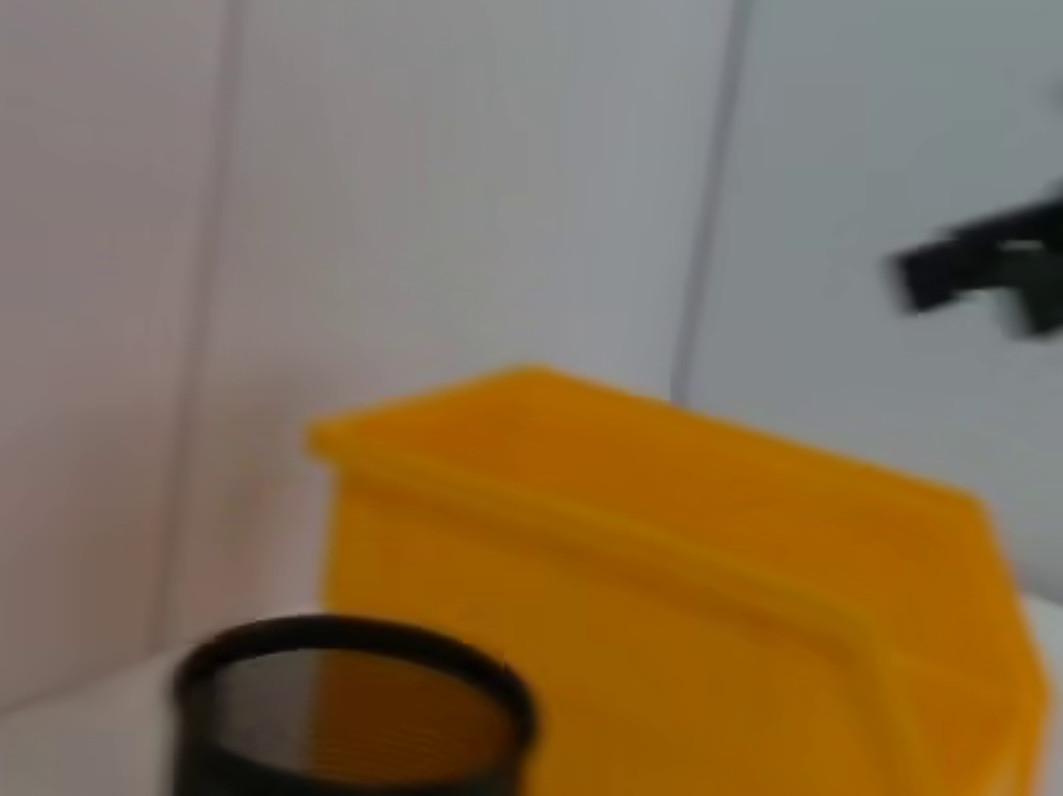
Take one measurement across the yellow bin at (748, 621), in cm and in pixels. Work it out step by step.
Actual size: about 22.7 cm
Opposite edges: (327, 589), (1015, 589)
Size in the image = 1015 - 327 = 688 px
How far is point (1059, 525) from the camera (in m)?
0.827
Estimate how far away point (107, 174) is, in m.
0.513
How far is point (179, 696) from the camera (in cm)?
34.3
